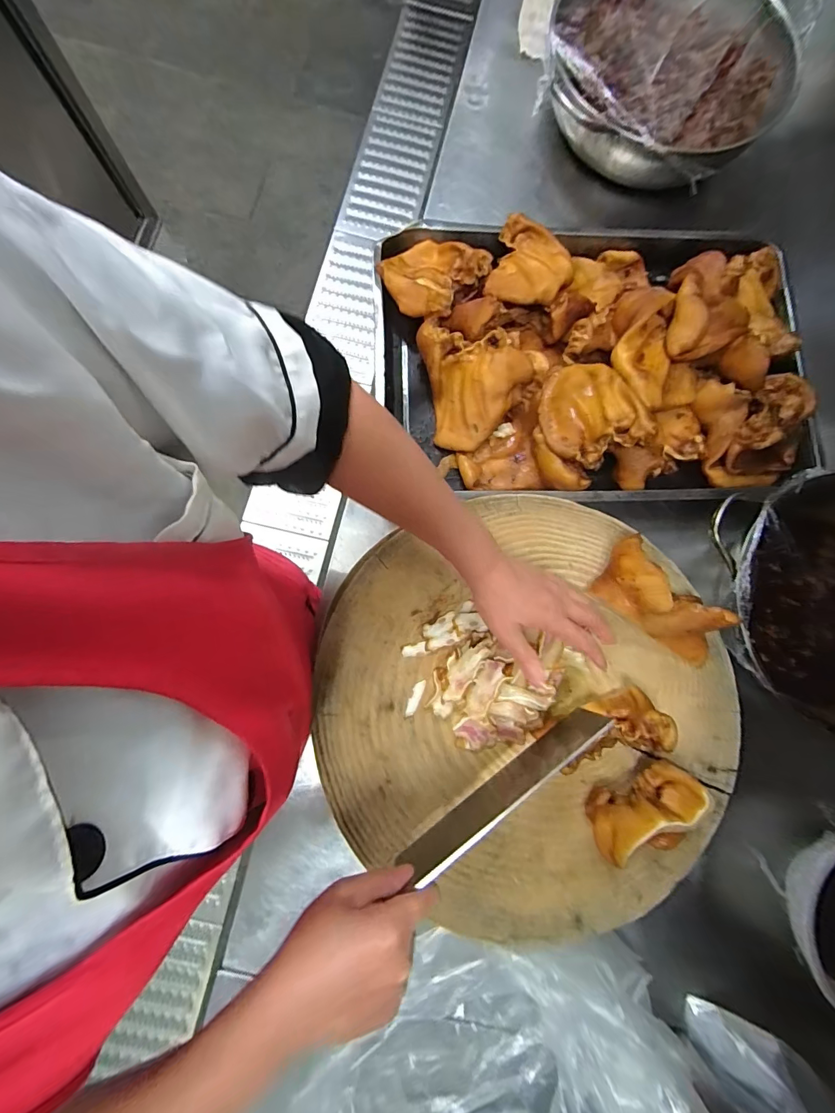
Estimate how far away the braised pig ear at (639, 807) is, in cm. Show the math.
Edges: (595, 843), (705, 788)
Real span ≈ 12.0 cm
Span in the image = √((705 − 595)² + (843 − 788)²) = 123 px
Focal length ≈ 410 px
Distance from the camera = focal length × real span / span in the image = 410 × 12.0 / 123 = 40.0 cm
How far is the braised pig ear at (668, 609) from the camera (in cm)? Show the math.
Edges: (603, 568), (707, 654)
Real span ≈ 14.2 cm
Span in the image = √((707 − 603)² + (654 − 568)²) = 135 px
Distance from the camera = focal length × real span / span in the image = 410 × 14.2 / 135 = 43.1 cm
